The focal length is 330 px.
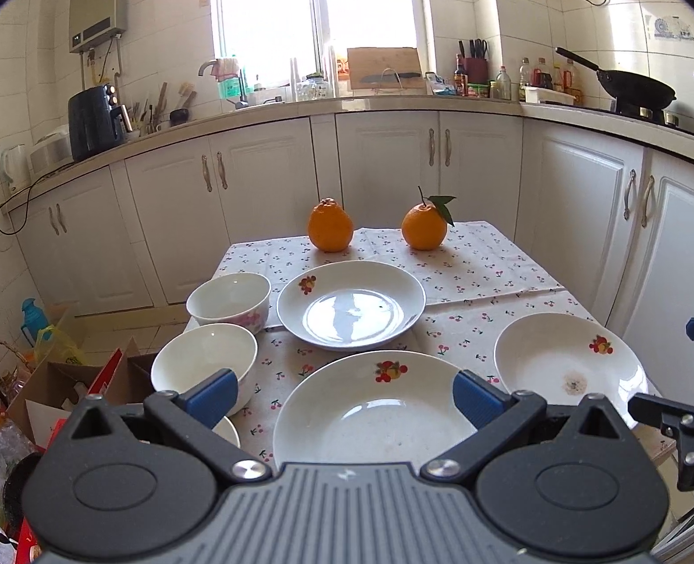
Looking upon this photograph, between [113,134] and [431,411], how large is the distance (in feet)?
4.848

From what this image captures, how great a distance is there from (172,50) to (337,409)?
1.809m

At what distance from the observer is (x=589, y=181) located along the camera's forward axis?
0.794 meters

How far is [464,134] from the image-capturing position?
1112 millimetres

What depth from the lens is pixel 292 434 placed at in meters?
0.244

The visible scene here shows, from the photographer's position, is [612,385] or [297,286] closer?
[612,385]

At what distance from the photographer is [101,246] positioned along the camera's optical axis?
117.1cm

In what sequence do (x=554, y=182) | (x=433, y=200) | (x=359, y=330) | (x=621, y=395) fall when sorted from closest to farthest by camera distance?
1. (x=621, y=395)
2. (x=359, y=330)
3. (x=433, y=200)
4. (x=554, y=182)

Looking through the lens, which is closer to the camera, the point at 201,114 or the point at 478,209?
the point at 478,209

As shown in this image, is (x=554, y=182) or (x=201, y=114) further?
(x=201, y=114)

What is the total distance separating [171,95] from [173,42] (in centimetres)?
30.1

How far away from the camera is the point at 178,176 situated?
1.089 m

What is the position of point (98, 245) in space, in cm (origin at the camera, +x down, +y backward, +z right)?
(-17.3, -116.9, -110.7)

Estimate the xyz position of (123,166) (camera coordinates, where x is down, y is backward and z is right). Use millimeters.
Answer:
(-462, -1026, -876)

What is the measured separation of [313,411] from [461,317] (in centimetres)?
23.0

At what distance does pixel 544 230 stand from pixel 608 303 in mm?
427

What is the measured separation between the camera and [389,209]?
1251 millimetres

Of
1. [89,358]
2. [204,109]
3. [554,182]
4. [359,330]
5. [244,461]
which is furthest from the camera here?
[204,109]

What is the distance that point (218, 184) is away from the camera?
1.130 meters

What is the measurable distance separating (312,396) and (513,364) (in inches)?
8.05

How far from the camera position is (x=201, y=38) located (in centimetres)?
119.8

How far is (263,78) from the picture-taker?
141.0 cm

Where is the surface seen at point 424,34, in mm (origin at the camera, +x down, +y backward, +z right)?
(-1307, -1348, 404)
